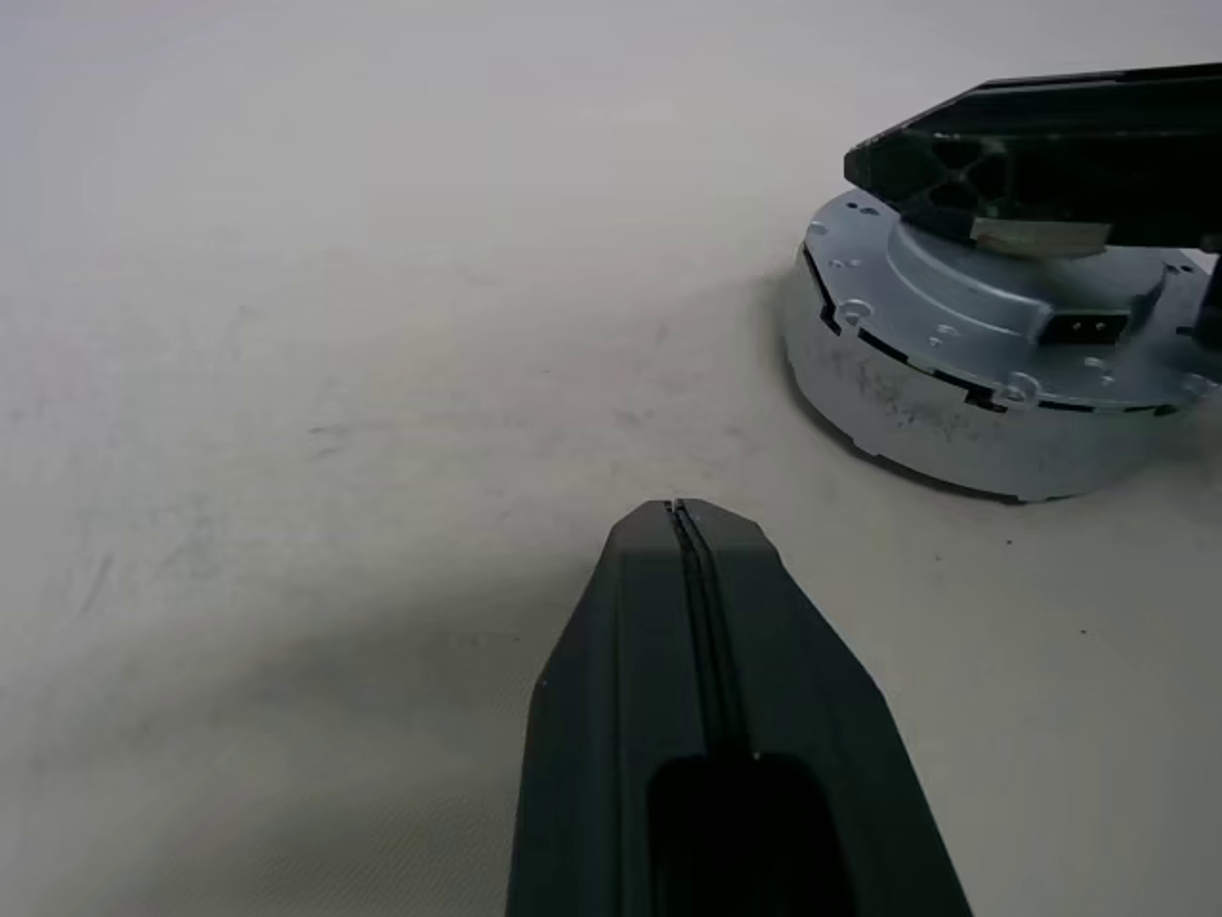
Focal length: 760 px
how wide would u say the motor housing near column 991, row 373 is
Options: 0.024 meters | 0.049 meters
0.049 meters
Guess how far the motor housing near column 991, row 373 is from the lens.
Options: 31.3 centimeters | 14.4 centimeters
14.4 centimeters
